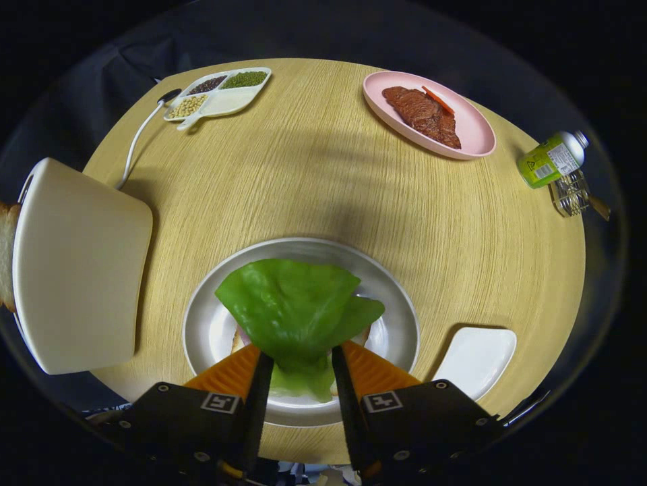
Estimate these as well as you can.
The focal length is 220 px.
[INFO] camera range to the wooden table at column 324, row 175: 22.7 cm.
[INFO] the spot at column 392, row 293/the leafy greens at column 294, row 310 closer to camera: The leafy greens at column 294, row 310.
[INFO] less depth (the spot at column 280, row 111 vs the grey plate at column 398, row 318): The grey plate at column 398, row 318.
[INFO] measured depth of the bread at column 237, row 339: 16.4 cm.
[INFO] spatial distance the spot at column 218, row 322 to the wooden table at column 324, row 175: 19.8 cm.
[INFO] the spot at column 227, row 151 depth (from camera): 23.1 cm.
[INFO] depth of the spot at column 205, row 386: 7.1 cm.
